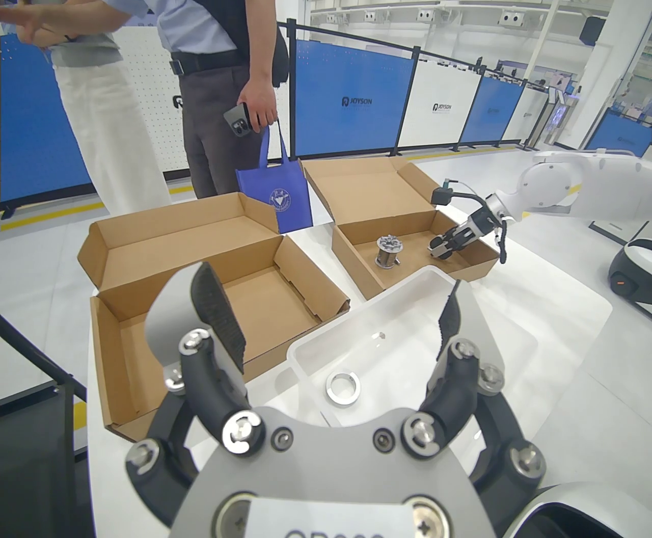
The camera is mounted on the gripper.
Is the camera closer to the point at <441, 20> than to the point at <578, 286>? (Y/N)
N
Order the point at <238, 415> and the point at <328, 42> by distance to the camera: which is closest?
Weighing the point at <238, 415> against the point at <328, 42> for camera distance, the nearer is the point at <238, 415>.
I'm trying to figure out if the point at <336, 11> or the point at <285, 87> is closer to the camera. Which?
Of the point at <336, 11> and the point at <285, 87>, the one in front from the camera's view is the point at <285, 87>.
